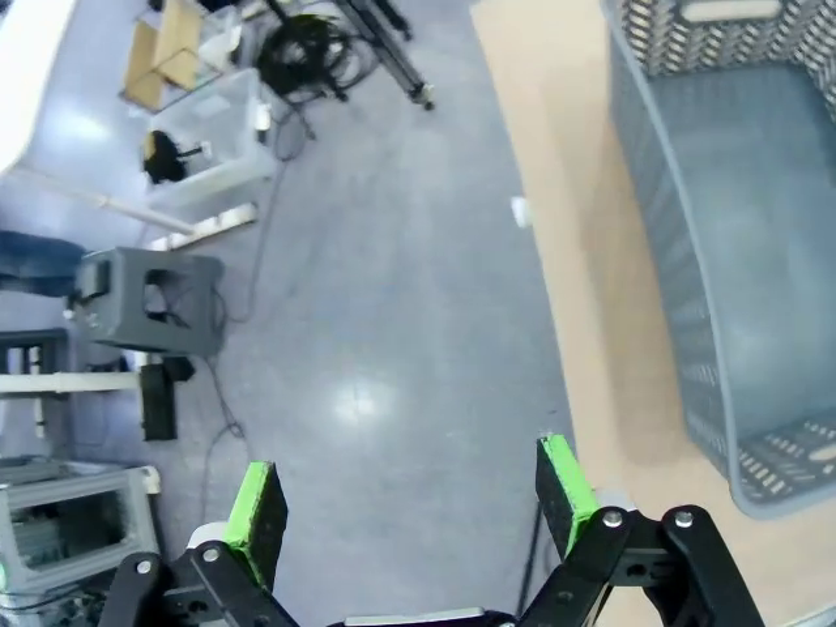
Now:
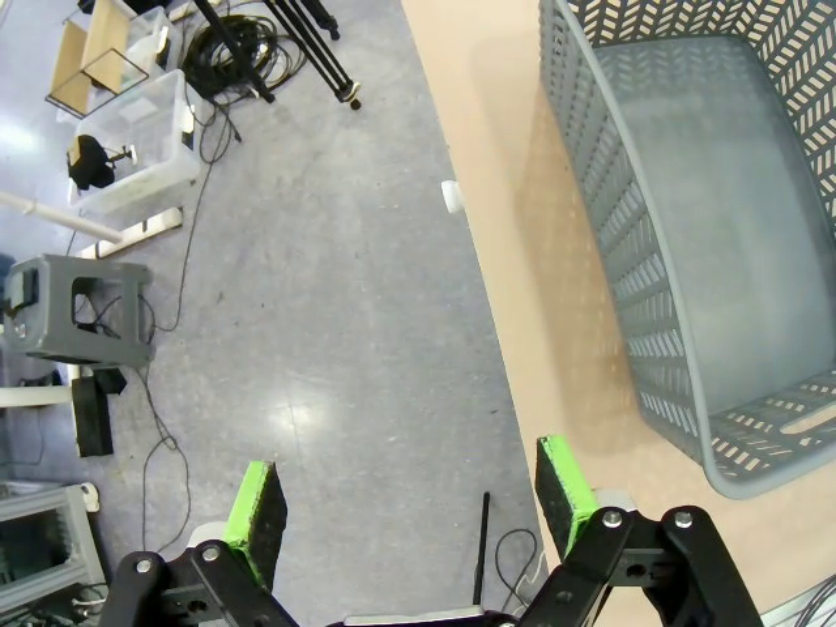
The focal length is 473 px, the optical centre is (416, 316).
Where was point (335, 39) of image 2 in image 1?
[408, 41]
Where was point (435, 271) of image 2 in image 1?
[503, 273]
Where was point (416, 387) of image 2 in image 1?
[480, 386]
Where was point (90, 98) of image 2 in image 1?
[163, 95]
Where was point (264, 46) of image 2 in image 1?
[337, 46]
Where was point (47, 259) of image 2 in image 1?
[121, 251]
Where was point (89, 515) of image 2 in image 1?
[149, 497]
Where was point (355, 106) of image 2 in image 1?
[428, 107]
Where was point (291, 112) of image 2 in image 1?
[365, 112]
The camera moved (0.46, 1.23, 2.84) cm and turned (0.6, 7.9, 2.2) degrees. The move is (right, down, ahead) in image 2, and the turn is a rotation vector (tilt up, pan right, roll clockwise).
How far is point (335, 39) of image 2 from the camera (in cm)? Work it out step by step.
Match in image 1: (408, 41)
Lens distortion: too large to triangulate
Depth ≈ 132.8 cm
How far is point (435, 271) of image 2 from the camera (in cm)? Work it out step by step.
Match in image 1: (503, 273)
Lens distortion: small
With the camera's turn undone = (503, 273) rotated by (-0.6, -7.9, -2.2) degrees = (435, 277)
Parallax in y = 277 - 271 = 6 px, too small to triangulate
Depth ≈ 120.6 cm
